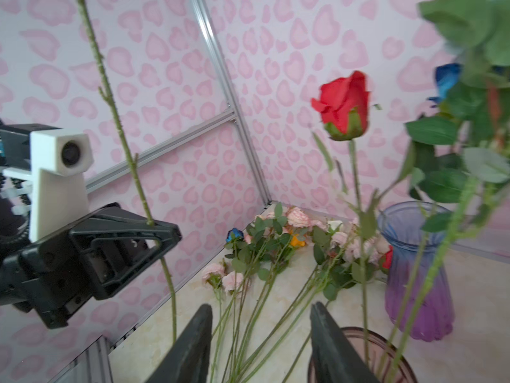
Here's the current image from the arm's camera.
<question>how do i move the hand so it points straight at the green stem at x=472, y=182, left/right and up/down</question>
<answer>Translate 16.0 cm to the right and 2.3 cm up.</answer>
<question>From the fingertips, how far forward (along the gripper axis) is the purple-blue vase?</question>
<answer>That'd be 23.2 cm.</answer>
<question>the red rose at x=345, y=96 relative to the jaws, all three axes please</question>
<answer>The red rose at x=345, y=96 is 8.4 cm to the right, 7.2 cm up and 15.6 cm forward.</answer>
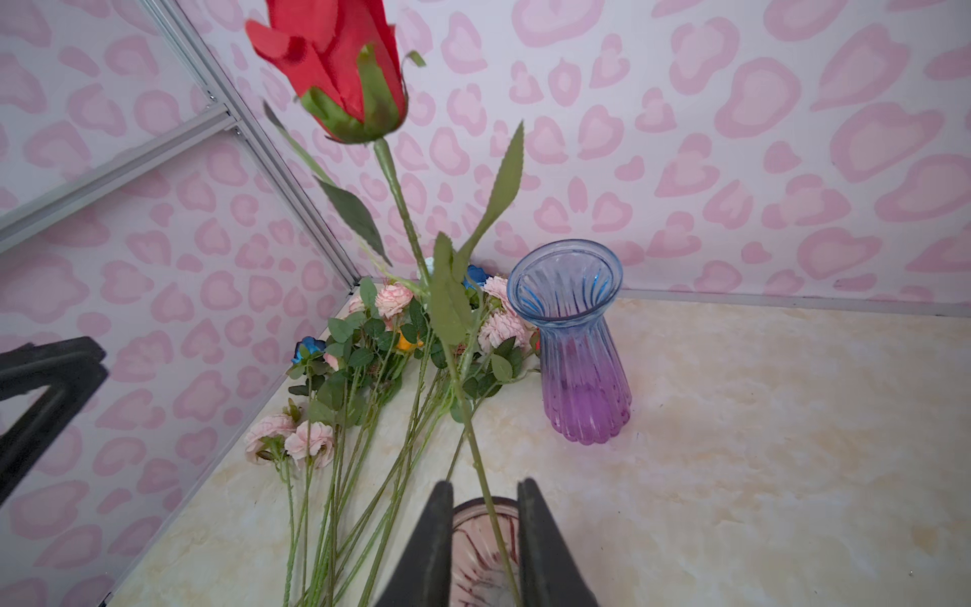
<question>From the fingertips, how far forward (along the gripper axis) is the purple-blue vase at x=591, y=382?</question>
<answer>That'd be 20.6 cm.</answer>
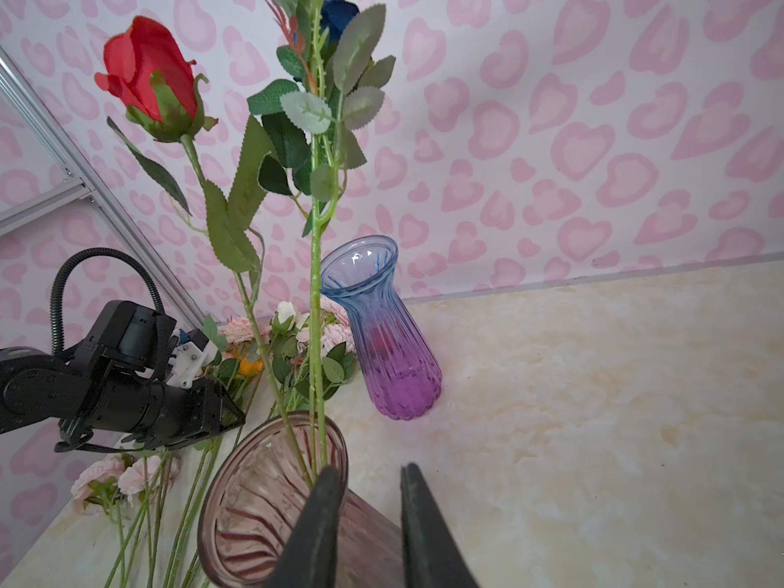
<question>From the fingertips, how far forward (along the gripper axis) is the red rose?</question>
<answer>That'd be 17.3 cm.</answer>
